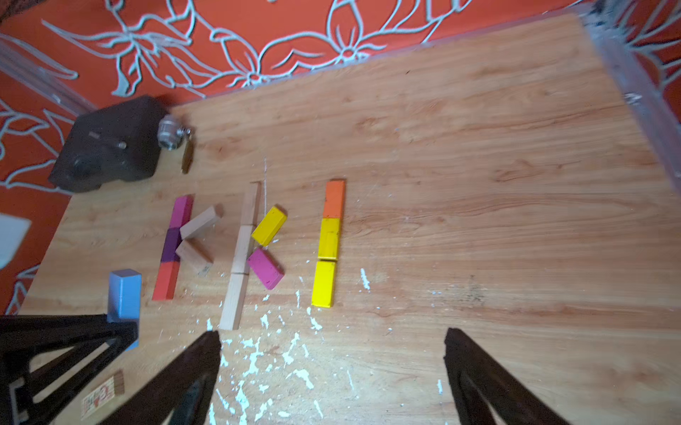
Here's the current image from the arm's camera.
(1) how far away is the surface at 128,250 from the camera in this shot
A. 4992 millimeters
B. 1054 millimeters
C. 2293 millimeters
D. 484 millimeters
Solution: D
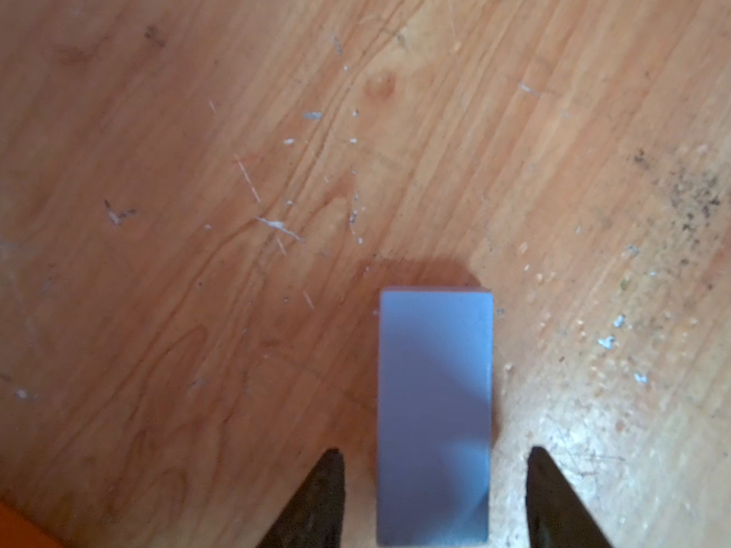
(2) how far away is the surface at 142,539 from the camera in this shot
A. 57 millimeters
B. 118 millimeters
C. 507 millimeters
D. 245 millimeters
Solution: B
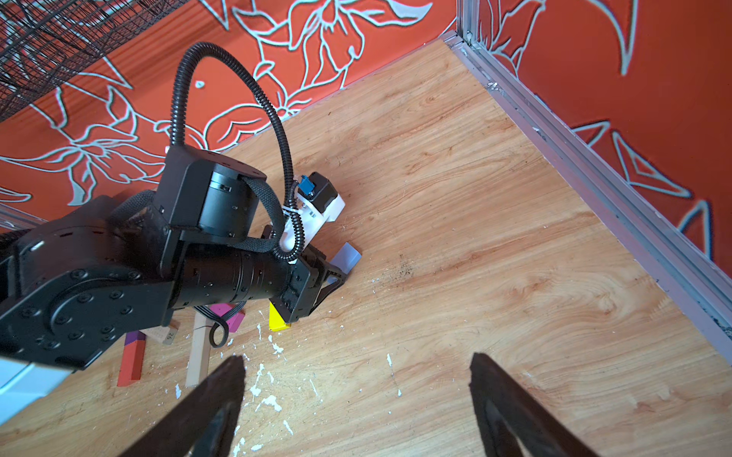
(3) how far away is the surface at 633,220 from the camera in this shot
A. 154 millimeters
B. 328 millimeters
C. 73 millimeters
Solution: B
